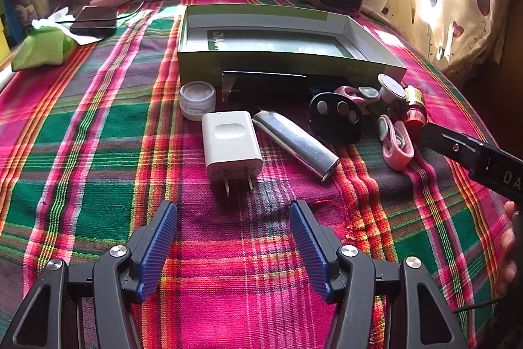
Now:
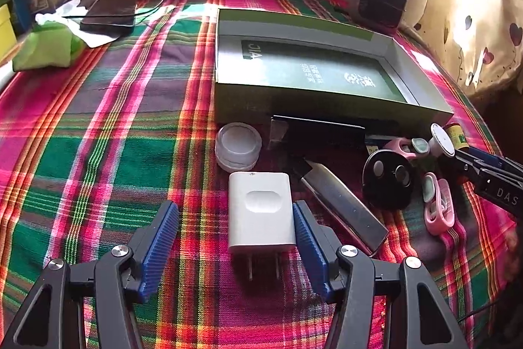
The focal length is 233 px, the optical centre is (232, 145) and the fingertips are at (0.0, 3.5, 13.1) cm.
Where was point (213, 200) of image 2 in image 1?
[178, 141]
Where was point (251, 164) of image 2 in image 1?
[210, 109]
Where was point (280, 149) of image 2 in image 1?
[233, 100]
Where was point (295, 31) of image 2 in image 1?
[255, 19]
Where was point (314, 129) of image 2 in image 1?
[259, 79]
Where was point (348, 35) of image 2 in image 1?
[305, 18]
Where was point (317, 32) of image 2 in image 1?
[275, 17]
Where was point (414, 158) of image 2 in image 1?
[363, 102]
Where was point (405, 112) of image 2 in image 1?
[353, 68]
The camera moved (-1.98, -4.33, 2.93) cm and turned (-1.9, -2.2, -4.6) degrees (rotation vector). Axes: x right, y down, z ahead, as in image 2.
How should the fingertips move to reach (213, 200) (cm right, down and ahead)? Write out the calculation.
In image 1: (178, 141)
Lens distortion: small
Without the rotation = (178, 141) rotated by (1.9, 2.2, 4.6) degrees = (188, 129)
Disparity in y = 129 - 200 = -71 px
Pixels from centre = 129 - 145 = -16 px
Depth = (focal length × move down - pixels from centre × move ahead) / disparity = (233 × (-4.33) - (-16) × 2.93) / (-71) = (-1008.89 - (-46.88)) / (-71) = -962.01 / (-71) = 13.5 cm
Right of the camera = (x - centre x) × depth / focal length = (213 - 232) × 13.5 / 233 = -1.1 cm
Down from the camera = (y - centre y) × depth / focal length = (200 - 145) × 13.5 / 233 = 3.2 cm
From the fingertips = (right, down, depth) - fingertips = (-1.1, 3.2, 13.5) - (0.0, 3.5, 13.1) = (-1.1, -0.3, 0.4) cm
Between the fingers? maybe
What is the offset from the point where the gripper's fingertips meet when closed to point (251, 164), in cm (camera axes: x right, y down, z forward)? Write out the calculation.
In image 1: (210, 109)
Lens distortion: small
Without the rotation = (210, 109) rotated by (1.9, 2.2, 4.6) degrees = (222, 100)
Disparity in y = 100 - 164 = -64 px
Pixels from centre = 100 - 145 = -45 px
Depth = (focal length × move down - pixels from centre × move ahead) / disparity = (233 × (-4.33) - (-45) × 2.93) / (-64) = (-1008.89 - (-131.85)) / (-64) = -877.04 / (-64) = 13.7 cm
Right of the camera = (x - centre x) × depth / focal length = (251 - 232) × 13.7 / 233 = 1.1 cm
Down from the camera = (y - centre y) × depth / focal length = (164 - 145) × 13.7 / 233 = 1.1 cm
From the fingertips = (right, down, depth) - fingertips = (1.1, 1.1, 13.7) - (0.0, 3.5, 13.1) = (1.1, -2.4, 0.6) cm
Between the fingers? no
